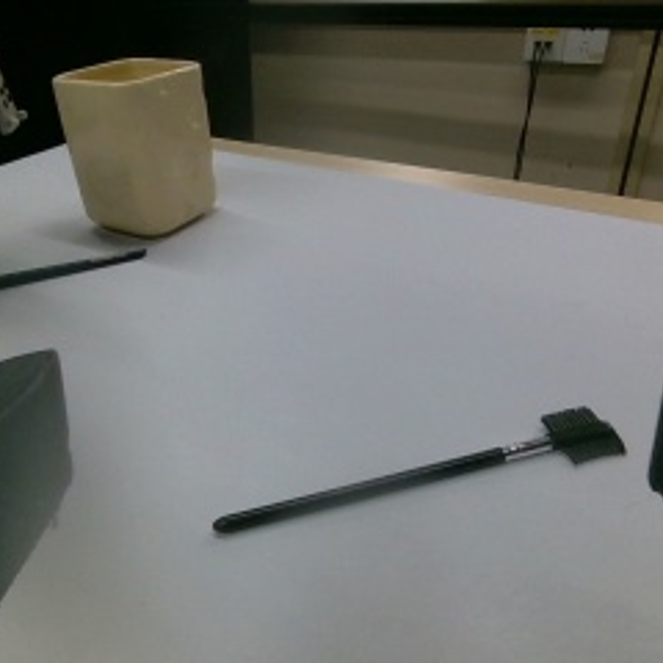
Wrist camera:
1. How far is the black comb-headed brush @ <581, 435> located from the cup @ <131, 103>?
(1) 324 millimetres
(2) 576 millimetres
1
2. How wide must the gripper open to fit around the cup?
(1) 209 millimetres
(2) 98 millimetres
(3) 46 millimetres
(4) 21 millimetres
2
